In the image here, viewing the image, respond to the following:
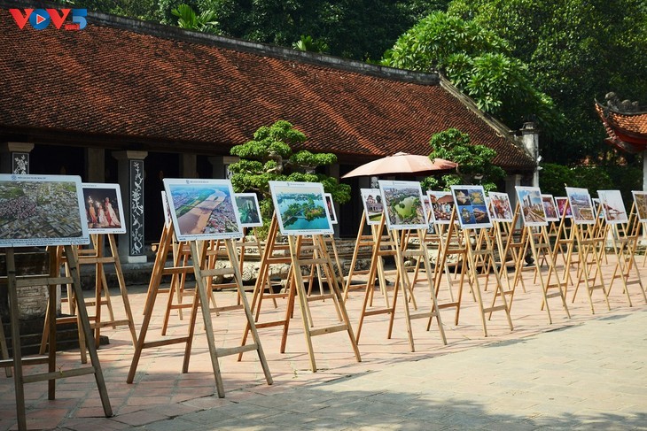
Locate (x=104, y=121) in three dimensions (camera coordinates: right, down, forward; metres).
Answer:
(-4.09, -1.75, 15.58)

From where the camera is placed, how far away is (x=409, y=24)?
3622 cm

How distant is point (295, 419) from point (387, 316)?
205 inches

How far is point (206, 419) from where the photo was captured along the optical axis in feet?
17.2

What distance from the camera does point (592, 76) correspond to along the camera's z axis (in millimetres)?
32281

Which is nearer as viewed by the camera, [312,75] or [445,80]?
[312,75]

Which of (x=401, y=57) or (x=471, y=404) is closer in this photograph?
(x=471, y=404)

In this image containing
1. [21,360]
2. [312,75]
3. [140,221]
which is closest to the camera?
[21,360]

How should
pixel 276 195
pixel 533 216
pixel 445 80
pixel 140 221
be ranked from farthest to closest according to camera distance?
pixel 445 80 → pixel 140 221 → pixel 533 216 → pixel 276 195

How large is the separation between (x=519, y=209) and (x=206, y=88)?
9729 mm

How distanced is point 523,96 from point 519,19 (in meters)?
4.85

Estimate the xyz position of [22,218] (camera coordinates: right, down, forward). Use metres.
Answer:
(-2.01, 0.02, 5.59)

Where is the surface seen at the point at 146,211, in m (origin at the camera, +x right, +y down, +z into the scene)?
(-3.92, -0.08, 18.53)

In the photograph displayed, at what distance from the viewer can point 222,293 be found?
13.5m

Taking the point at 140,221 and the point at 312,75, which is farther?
the point at 312,75

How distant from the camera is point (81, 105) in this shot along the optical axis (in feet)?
51.2

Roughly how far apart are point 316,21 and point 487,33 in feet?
23.1

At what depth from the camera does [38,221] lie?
222 inches

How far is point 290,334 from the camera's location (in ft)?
28.9

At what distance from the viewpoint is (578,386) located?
6070mm

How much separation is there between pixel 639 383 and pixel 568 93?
92.3 ft

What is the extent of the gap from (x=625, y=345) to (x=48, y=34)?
44.3ft

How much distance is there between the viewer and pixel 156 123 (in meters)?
16.5
